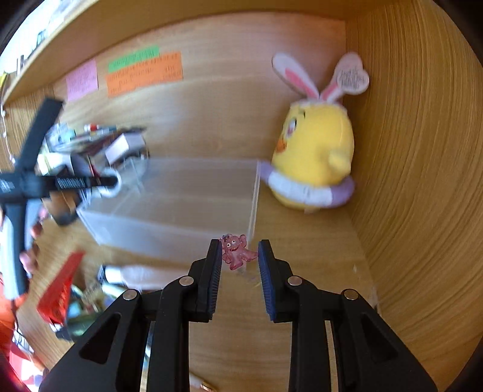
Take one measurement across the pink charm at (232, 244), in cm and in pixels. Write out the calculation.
True size ≈ 2.5 cm
Edges: (227, 234), (244, 264)
Size in the image = √((244 − 227)² + (264 − 234)²) = 34 px
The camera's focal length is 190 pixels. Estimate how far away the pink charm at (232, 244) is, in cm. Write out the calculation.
Depth = focal length × true size / size in the image = 190 × 2.5 / 34 = 14.0 cm
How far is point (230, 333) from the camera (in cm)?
15.8
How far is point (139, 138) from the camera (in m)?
0.373
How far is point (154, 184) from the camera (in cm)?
35.2
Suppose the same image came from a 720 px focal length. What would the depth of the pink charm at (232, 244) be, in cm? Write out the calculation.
Depth = focal length × true size / size in the image = 720 × 2.5 / 34 = 52.9 cm
